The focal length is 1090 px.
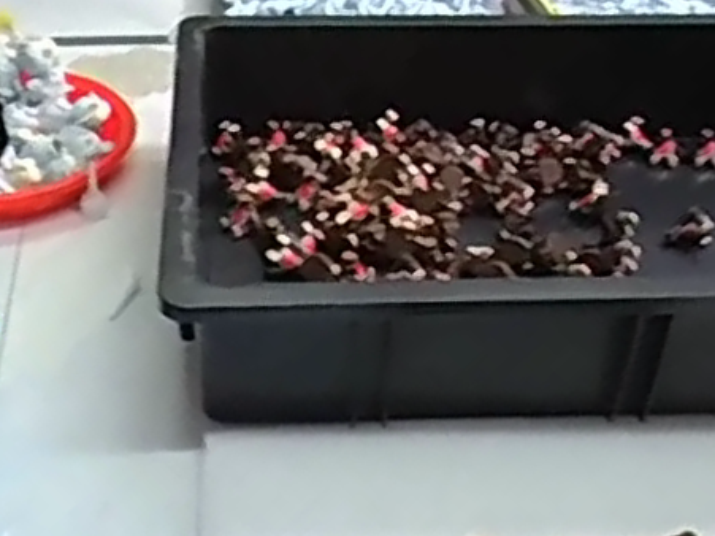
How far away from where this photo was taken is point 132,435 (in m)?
0.533

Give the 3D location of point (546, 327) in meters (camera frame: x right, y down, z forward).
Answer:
(0.085, 0.027, 0.510)

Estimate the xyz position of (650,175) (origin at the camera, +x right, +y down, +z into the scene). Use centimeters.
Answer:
(19.9, -6.4, 76.4)

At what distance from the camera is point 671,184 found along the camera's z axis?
2.503 feet

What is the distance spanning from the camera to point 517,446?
51.7 cm

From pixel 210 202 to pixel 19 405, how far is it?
0.193 m

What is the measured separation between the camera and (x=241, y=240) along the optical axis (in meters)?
0.663

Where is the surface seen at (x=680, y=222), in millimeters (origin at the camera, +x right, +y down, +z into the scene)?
(195, -28, 683)

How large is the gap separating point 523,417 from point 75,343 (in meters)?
0.243

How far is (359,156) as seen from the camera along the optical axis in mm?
713

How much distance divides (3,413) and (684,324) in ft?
1.096

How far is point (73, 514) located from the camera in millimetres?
502

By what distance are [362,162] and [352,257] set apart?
104 mm

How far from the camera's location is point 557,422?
0.519m

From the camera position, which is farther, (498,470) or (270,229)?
(270,229)

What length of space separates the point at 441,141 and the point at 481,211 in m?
0.071

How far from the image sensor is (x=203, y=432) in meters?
0.529

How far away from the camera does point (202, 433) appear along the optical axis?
52.8cm

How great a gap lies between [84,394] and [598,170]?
1.236ft
